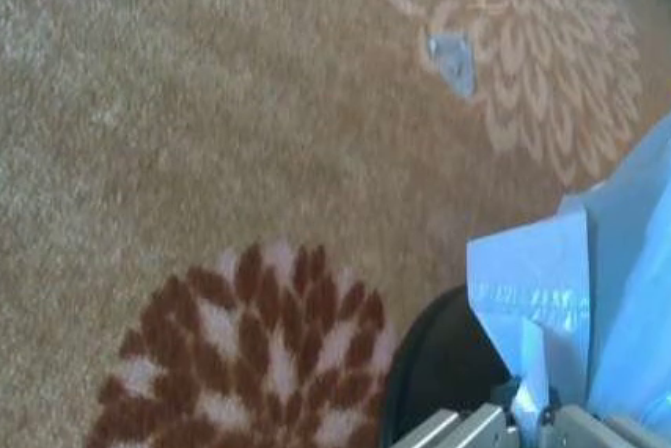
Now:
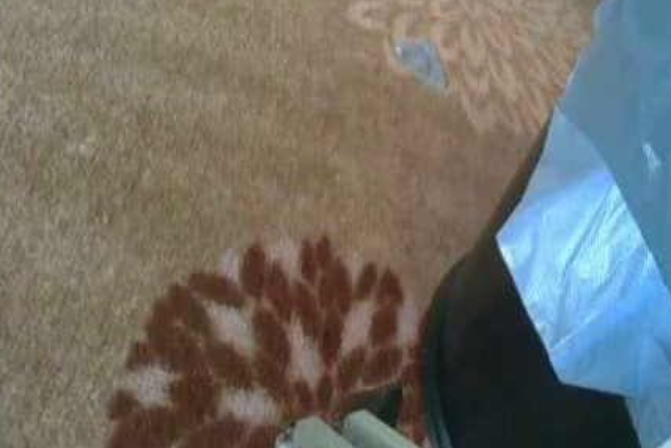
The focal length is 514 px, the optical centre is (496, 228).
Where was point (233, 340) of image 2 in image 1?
[218, 342]
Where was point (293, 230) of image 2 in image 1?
[292, 235]
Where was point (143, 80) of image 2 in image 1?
[174, 48]
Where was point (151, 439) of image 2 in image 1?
[132, 428]
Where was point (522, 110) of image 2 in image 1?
[546, 133]
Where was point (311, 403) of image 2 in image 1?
[280, 417]
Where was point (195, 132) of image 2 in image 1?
[215, 114]
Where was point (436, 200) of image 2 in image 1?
[436, 223]
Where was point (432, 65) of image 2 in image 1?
[464, 66]
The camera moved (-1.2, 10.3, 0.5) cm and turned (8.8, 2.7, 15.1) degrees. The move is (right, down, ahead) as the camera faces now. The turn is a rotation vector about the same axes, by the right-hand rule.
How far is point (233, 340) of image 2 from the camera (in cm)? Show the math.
Match in image 1: (218, 342)
Lens distortion: small, but non-square pixels can throw off triangulation
Depth ≈ 30.8 cm
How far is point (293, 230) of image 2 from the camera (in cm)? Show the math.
Match in image 1: (292, 235)
Lens distortion: small
With the camera's turn undone = (292, 235) rotated by (-8.8, -2.7, -15.1) degrees = (279, 374)
Disparity in y = 374 − 230 = 144 px
Pixels from centre = 374 − 228 = 146 px
Depth = (focal length × move down − pixels from centre × move ahead) / disparity = (514 × 10.3 − 146 × 0.5) / 144 = (5294.2 − 73) / 144 = 5221.2 / 144 = 36.3 cm
